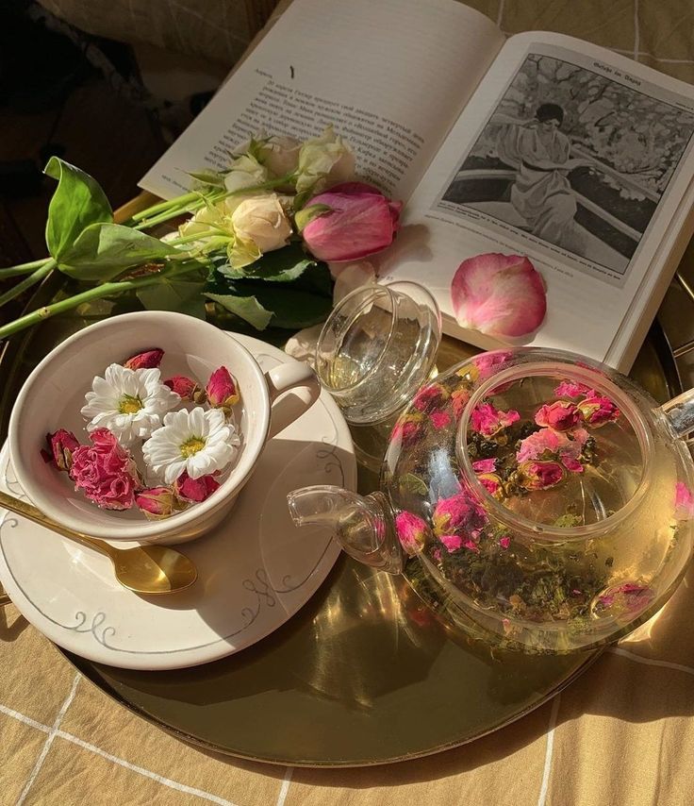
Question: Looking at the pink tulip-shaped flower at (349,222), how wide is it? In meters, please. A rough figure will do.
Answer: Roughly 0.04 m.

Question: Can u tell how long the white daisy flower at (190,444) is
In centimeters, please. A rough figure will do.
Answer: Estimated 4 cm.

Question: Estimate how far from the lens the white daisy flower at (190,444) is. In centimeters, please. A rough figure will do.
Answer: Depth: 42 cm.

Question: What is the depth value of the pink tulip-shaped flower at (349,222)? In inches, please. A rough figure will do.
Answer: Depth: 20 in.

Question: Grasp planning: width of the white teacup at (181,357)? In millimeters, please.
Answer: Somewhere near 122 mm.

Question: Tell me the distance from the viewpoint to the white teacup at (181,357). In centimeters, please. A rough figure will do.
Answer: Maybe 44 cm.

